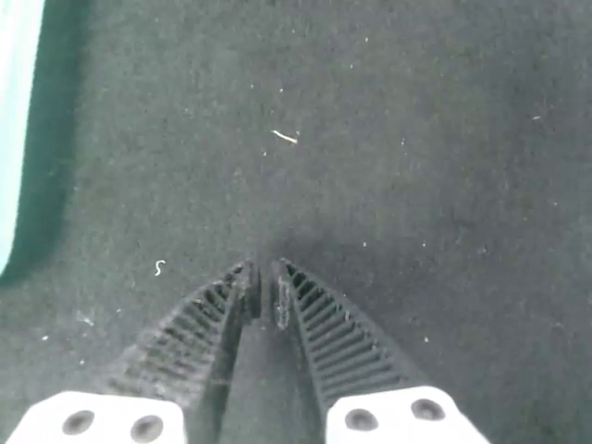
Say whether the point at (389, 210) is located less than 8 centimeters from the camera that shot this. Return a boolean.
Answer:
False
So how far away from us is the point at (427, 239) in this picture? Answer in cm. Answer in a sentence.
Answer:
The scene depth at the point at (427, 239) is 17.2 centimeters.
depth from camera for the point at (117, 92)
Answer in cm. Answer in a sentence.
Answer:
The image puts the point at (117, 92) at a depth of 16.8 centimeters.
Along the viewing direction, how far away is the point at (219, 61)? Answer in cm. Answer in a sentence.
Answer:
In camera coordinates, the point at (219, 61) has a depth of 17.1 centimeters.
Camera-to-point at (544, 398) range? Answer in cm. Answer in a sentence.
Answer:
The distance between the lens and the point at (544, 398) is 17.1 centimeters.
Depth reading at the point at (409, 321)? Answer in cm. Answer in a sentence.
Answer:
The range from the camera to the point at (409, 321) is 17.0 centimeters.
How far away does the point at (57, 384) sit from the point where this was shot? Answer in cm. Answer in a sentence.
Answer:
The z-distance from the camera to the point at (57, 384) is 16.0 centimeters.
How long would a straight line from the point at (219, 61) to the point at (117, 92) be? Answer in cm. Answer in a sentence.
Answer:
Measured in 3D, the distance from the point at (219, 61) to the point at (117, 92) is 4.3 centimeters.
